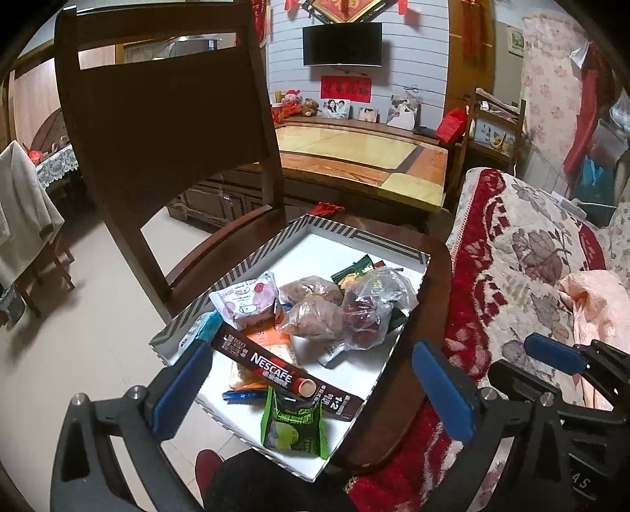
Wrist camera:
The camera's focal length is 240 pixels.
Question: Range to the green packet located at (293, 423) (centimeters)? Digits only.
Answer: 16

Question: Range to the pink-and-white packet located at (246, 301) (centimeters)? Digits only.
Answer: 23

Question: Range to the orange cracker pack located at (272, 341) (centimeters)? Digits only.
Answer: 22

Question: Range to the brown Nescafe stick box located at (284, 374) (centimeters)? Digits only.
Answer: 19

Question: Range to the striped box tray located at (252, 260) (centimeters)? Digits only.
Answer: 34

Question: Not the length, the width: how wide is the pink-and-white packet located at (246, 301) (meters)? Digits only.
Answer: 0.06

